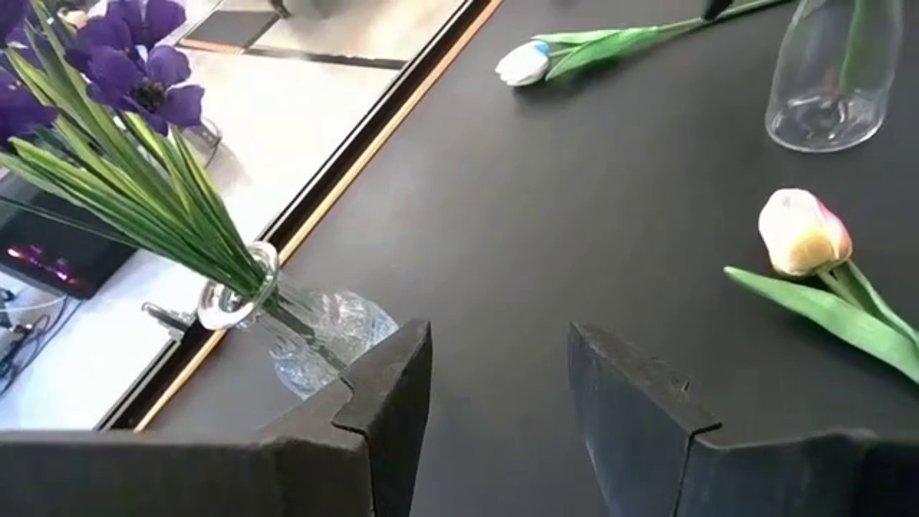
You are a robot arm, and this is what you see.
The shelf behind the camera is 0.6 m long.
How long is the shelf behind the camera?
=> The shelf behind the camera is 0.6 m long.
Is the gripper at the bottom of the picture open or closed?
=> It is open.
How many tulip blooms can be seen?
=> There are two tulip blooms.
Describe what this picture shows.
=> A dark gripper is over a dark tabletop with tulips, a clear glass container and a textured glass vase holding purple flowers with long green stems.
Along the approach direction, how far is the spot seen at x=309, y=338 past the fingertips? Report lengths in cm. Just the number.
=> 12.2
